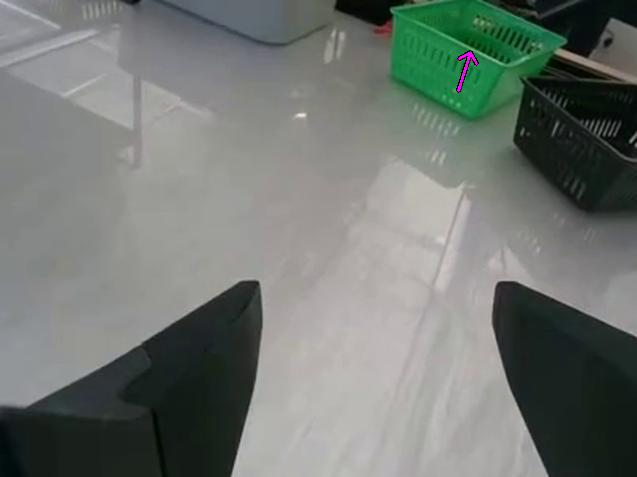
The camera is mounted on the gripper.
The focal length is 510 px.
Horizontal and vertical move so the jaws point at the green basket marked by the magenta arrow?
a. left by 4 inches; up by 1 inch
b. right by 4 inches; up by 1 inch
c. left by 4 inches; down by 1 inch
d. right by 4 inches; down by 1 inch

b. right by 4 inches; up by 1 inch

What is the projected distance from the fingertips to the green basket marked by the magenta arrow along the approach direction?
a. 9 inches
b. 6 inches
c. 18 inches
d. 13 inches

d. 13 inches

